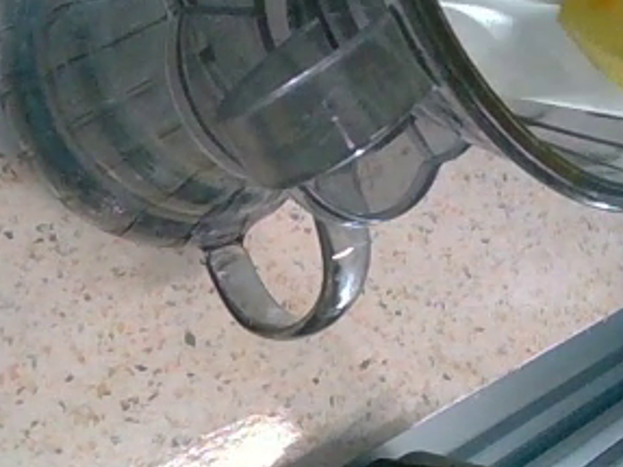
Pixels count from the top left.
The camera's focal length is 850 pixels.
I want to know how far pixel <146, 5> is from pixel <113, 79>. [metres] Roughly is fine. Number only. 0.02
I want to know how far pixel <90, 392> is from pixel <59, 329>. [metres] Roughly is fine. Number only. 0.02
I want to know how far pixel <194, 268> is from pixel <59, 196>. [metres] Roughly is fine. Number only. 0.06
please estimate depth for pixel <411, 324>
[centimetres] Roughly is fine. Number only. 33
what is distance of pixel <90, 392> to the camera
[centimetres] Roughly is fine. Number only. 26
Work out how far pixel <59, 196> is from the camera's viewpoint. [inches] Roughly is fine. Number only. 9
